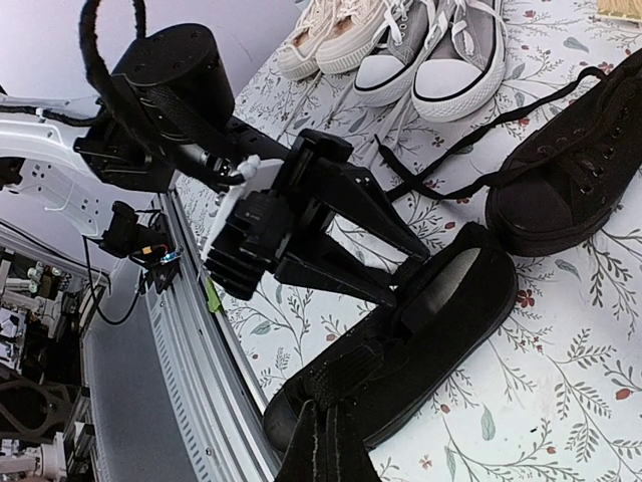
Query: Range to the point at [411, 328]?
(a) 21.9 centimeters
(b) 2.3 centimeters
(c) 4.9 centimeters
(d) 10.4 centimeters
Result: a
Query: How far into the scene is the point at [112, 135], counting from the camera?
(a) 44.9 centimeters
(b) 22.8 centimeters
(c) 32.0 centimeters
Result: b
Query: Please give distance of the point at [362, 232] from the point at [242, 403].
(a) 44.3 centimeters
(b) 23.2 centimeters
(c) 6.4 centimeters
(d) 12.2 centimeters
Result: b
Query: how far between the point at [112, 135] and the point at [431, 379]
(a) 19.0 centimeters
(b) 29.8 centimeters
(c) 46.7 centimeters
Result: b
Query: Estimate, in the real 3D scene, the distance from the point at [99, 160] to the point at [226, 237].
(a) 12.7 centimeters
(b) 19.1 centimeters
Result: b
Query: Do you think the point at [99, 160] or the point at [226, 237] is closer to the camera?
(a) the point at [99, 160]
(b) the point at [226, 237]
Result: b
